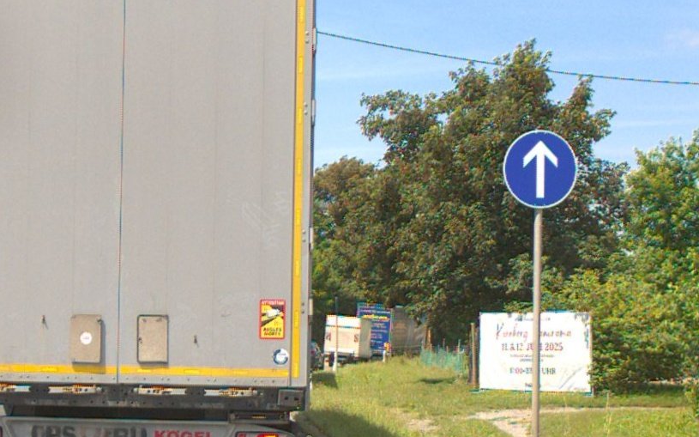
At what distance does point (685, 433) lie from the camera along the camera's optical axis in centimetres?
2191

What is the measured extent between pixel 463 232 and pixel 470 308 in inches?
154

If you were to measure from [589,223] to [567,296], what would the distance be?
6137 millimetres

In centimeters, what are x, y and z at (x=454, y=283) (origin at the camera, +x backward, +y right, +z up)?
(-3670, 271, -164)

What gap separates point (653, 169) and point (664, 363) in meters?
39.6

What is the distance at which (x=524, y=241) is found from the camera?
3727 centimetres

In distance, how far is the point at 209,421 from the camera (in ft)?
37.7

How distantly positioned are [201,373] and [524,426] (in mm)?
16756

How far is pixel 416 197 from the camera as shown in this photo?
128ft

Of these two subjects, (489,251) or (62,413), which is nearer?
(62,413)

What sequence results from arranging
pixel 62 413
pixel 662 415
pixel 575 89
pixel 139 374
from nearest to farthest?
pixel 139 374, pixel 62 413, pixel 662 415, pixel 575 89

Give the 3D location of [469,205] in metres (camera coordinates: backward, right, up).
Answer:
(-37.94, 3.18, 0.31)

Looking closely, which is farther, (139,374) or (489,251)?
(489,251)

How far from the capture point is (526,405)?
30.5 meters

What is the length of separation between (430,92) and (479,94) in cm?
599

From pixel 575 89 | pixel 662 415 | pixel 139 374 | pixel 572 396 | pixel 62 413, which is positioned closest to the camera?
pixel 139 374

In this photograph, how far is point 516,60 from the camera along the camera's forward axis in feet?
124

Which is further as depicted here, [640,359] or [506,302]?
[506,302]

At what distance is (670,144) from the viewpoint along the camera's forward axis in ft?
230

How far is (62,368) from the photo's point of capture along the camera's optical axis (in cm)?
896

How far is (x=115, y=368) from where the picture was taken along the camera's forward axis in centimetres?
895

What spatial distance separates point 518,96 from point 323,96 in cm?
2829

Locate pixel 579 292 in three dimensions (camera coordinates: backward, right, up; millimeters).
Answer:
(-31742, 5081, -1591)
